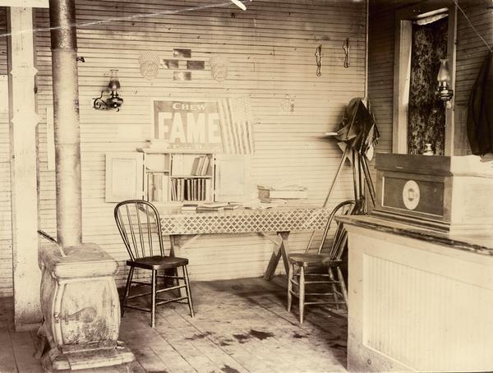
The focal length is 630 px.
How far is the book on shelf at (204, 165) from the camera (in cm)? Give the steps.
Endpoints: (205, 155), (204, 175)
True size ≈ 23.1 cm
Size in the image = √((205 - 204)² + (175 - 155)²) = 20 px
Distance = focal length · true size / size in the image = 630 · 23.1 / 20 = 727.6 cm
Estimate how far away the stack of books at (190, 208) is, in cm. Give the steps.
Endpoints: (181, 207), (197, 208)
True size ≈ 17.0 cm
Size in the image = √((197 - 181)² + (208 - 207)²) = 16 px
Distance = focal length · true size / size in the image = 630 · 17.0 / 16 = 669.4 cm
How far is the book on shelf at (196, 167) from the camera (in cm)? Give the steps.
Endpoints: (199, 156), (193, 175)
True size ≈ 22.7 cm
Size in the image = √((199 - 193)² + (175 - 156)²) = 20 px
Distance = focal length · true size / size in the image = 630 · 22.7 / 20 = 715.0 cm
